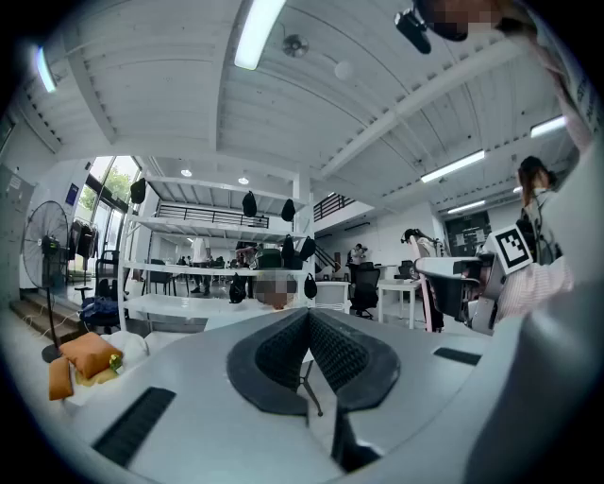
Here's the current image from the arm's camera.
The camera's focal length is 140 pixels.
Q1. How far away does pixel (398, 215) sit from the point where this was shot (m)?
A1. 4.052 m

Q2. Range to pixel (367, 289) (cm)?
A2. 230.8 cm

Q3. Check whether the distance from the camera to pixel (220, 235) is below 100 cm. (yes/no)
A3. no

